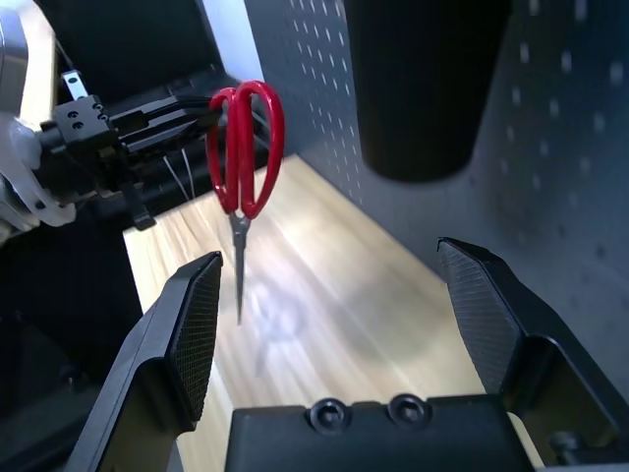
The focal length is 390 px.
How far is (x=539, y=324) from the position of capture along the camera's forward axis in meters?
0.082

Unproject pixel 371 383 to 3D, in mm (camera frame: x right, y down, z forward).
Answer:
(53, 126, 330)

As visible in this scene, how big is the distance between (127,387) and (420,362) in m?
0.306

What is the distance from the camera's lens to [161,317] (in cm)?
9.1

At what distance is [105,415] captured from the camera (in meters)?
0.069

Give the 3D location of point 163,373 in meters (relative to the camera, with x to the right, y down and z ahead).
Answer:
(-0.032, 0.030, 0.083)

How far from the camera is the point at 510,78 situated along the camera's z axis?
21.6 cm

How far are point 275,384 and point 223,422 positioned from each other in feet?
0.172

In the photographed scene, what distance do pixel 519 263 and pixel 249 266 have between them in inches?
11.25

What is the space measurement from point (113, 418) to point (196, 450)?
286 mm

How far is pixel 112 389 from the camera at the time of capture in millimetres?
74

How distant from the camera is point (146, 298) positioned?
43.8 centimetres

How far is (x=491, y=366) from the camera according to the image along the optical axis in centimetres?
9.4

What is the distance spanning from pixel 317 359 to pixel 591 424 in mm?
298

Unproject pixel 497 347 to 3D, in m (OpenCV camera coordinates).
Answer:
(0.044, 0.026, 0.090)

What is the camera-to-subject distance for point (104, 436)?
0.066 m

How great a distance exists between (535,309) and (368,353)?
27.9 cm

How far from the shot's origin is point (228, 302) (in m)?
0.417
